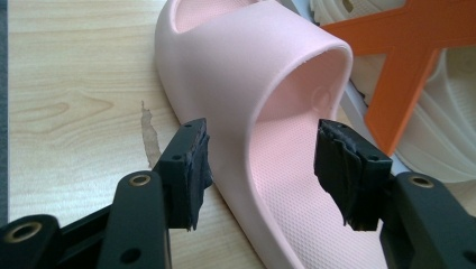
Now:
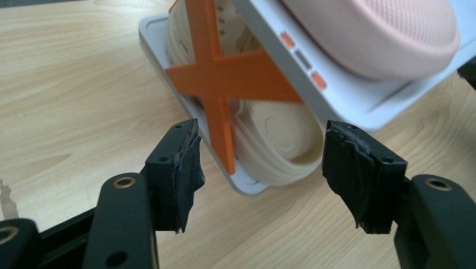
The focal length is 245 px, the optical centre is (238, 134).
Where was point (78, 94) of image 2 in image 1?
hidden
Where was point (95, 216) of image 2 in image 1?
on the gripper
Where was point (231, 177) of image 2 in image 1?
hidden
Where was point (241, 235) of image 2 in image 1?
hidden
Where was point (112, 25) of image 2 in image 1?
out of view
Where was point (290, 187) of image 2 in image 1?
hidden
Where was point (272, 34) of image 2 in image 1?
out of view
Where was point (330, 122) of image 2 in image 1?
on the gripper
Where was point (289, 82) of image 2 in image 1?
out of view
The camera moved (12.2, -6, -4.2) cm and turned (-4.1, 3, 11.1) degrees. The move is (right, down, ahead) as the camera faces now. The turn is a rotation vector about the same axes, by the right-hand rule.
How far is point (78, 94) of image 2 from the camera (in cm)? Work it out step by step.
Match in image 1: hidden, so can't triangulate
Estimated depth ~ 25.6 cm
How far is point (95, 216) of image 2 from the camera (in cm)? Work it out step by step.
Match in image 1: it moves with the camera, so can't triangulate
Estimated depth ~ 5.7 cm
